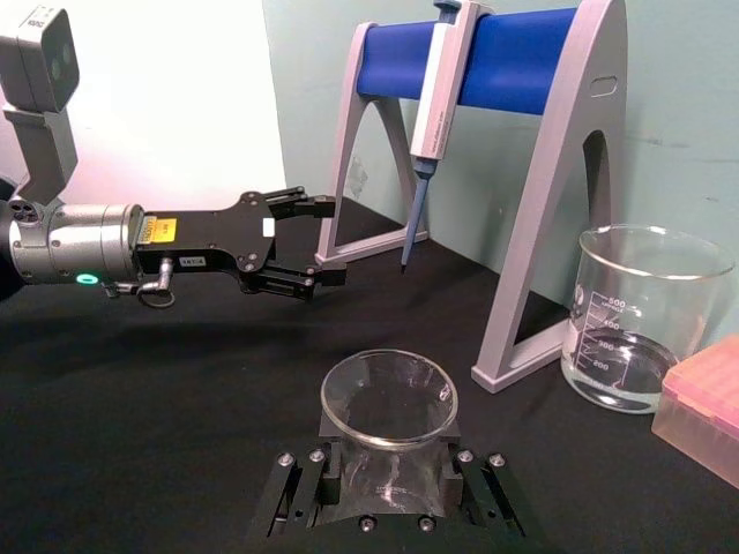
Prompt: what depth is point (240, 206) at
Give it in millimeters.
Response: 350 millimeters

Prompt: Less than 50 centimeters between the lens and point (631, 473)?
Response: yes

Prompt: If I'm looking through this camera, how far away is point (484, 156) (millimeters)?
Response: 514 millimeters

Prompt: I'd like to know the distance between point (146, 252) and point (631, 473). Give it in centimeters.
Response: 35.2 centimeters

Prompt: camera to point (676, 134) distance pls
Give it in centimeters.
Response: 33.8 centimeters

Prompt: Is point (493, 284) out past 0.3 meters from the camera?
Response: yes

